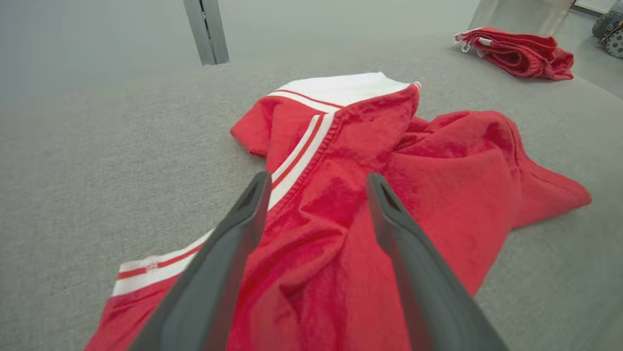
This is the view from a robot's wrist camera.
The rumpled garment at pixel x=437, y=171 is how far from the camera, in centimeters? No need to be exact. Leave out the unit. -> 18
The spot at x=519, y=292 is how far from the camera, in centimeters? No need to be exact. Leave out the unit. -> 16
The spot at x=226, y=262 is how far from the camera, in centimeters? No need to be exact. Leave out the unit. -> 7
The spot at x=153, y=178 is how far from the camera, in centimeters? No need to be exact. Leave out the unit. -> 20
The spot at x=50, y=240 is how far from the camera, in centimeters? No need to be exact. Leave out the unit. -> 16
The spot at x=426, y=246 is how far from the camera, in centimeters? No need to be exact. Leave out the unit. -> 7
